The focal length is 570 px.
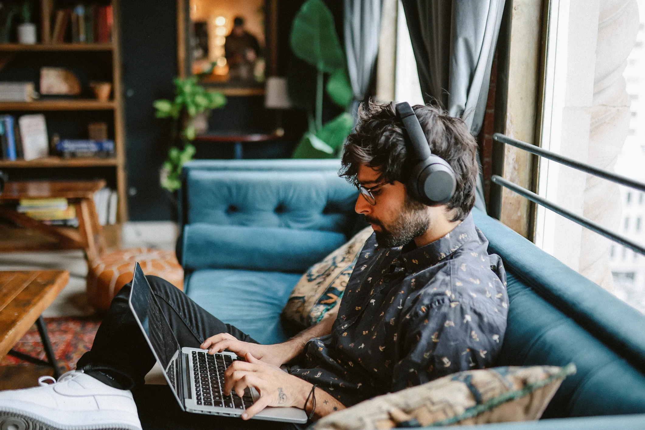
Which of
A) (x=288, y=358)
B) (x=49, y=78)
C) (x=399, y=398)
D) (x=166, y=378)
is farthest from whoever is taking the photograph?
(x=49, y=78)

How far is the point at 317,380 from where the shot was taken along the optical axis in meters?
1.24

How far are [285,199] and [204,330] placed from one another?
1.08m

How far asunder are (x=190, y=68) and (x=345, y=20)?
1300 mm

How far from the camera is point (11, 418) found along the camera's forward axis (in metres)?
1.02

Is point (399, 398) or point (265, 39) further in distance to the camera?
point (265, 39)

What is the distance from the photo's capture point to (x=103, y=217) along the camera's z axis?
4.22 m

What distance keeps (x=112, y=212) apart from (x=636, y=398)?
13.2ft

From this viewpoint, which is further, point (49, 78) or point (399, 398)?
point (49, 78)

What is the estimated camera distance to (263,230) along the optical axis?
241 cm

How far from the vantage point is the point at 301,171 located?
2592mm

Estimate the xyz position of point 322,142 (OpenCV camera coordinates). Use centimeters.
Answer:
(0, -47, 363)

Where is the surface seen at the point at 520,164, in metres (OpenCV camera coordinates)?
(0.62, -0.16, 1.76)

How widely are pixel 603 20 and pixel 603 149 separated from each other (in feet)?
1.19

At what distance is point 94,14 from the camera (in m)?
4.01

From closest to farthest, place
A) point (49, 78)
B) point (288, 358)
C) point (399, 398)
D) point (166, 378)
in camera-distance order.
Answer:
point (399, 398) → point (166, 378) → point (288, 358) → point (49, 78)

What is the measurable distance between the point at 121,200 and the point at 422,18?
2.99 m

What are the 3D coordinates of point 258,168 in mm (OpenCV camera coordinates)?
(-297, -215, 2605)

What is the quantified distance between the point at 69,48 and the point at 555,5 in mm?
3435

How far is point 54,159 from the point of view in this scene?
4.09 metres

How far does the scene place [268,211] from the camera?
8.29ft

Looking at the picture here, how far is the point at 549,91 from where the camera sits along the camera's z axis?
5.59 ft

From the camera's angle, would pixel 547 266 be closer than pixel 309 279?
Yes
